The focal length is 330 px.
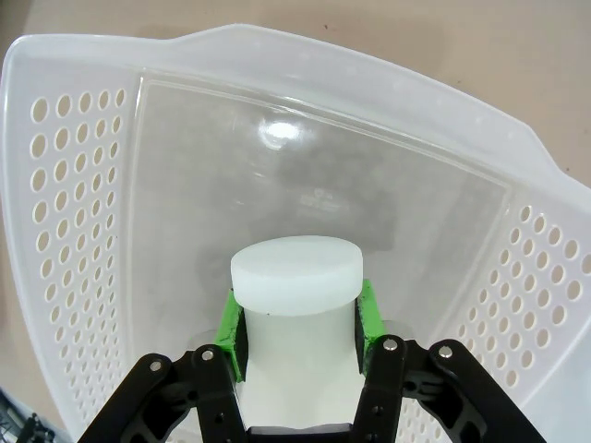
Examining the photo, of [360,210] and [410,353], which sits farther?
[360,210]

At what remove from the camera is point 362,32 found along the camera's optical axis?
0.397 feet

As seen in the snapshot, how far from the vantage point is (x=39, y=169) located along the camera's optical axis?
9.3cm

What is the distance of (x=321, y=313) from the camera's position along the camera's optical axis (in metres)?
0.12

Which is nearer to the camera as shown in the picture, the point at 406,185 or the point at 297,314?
the point at 297,314

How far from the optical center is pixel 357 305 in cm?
13.1

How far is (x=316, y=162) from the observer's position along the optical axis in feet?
0.47

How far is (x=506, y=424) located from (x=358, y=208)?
10.9 centimetres

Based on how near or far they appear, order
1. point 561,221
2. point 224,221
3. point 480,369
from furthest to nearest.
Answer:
point 224,221 → point 561,221 → point 480,369

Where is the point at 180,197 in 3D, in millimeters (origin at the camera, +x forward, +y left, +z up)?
(153, 55, 15)

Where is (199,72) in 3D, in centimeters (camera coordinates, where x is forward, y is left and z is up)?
(12.9, 4.1, 6.7)

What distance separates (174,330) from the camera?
0.19 metres

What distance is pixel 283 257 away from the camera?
5.17 inches

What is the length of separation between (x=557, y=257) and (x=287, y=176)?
12.4 centimetres

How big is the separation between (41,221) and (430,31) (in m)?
0.18

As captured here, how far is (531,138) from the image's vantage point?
0.13 m

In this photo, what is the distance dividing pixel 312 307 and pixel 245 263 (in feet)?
0.10

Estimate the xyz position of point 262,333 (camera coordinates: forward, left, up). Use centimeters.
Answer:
(12.5, 1.3, -4.0)

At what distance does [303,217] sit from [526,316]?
0.11m

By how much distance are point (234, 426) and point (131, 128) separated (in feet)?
0.44

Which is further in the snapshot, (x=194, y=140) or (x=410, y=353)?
(x=194, y=140)

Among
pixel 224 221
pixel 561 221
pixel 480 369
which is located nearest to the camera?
pixel 480 369

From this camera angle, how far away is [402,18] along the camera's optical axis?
117 mm
